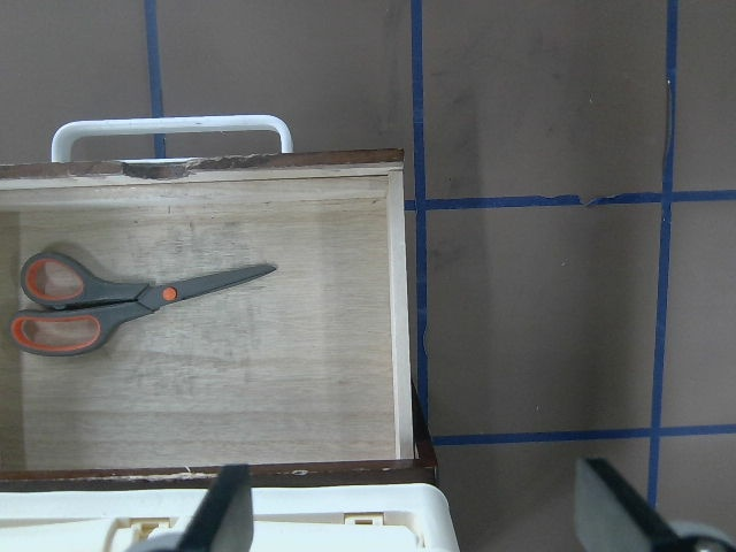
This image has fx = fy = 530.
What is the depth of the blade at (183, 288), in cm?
39.8
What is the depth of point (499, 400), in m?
0.533
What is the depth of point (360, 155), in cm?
33.7
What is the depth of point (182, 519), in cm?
29.7
